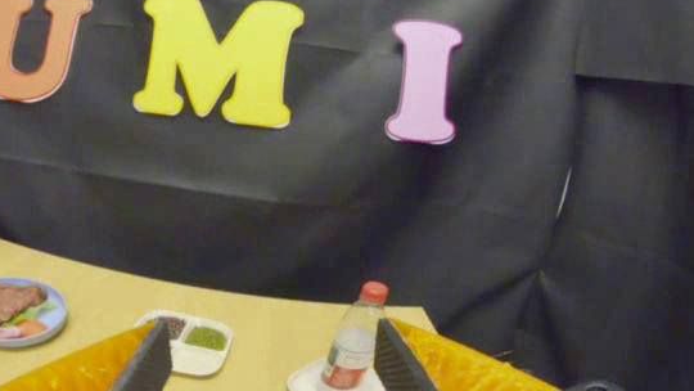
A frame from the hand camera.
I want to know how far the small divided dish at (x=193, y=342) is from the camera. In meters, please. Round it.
0.57 m
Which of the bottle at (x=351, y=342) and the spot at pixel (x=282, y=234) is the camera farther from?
the spot at pixel (x=282, y=234)
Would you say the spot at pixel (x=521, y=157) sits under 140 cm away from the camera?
yes
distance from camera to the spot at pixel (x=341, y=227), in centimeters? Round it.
89 cm
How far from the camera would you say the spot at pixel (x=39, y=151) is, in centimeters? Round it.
71 cm
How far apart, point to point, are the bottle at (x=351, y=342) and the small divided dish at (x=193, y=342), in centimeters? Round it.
26 cm
